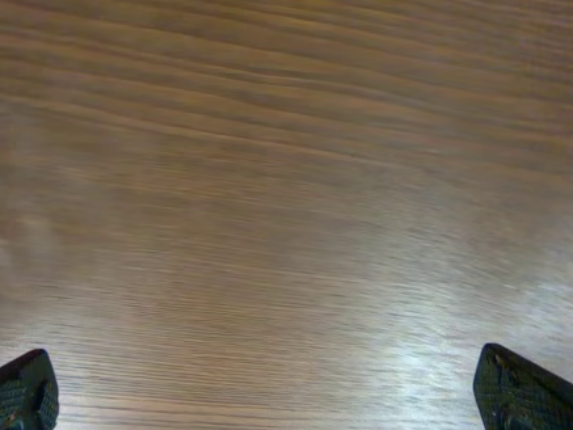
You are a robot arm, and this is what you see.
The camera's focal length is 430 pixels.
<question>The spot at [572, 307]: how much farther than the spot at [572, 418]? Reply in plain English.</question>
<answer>Something like 12.9 cm.</answer>
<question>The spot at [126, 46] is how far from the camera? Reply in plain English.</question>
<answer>I'd estimate 14.4 cm.</answer>
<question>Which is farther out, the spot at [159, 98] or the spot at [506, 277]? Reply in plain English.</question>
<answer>It would be the spot at [506, 277].</answer>
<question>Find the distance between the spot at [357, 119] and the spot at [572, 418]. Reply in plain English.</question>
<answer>It's about 11.4 cm.</answer>
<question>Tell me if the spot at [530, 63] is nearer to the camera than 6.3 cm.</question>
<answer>no</answer>
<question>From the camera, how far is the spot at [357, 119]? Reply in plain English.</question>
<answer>Somewhere near 15.8 cm.</answer>
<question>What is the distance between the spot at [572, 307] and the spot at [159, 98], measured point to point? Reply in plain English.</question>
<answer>Best guess: 20.0 cm.</answer>
